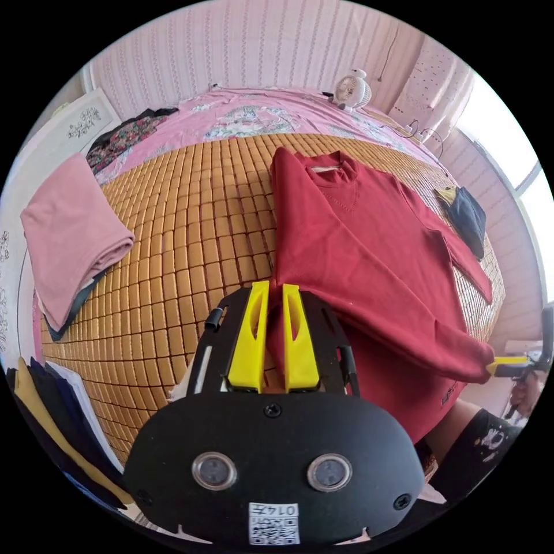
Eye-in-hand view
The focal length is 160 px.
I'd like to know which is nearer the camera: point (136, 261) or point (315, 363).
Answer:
Point (315, 363)
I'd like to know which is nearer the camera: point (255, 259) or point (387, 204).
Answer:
Point (255, 259)
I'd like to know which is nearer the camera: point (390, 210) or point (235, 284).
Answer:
Point (235, 284)
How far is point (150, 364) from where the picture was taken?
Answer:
16.5 centimeters
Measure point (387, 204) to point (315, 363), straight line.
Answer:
38.5 centimeters
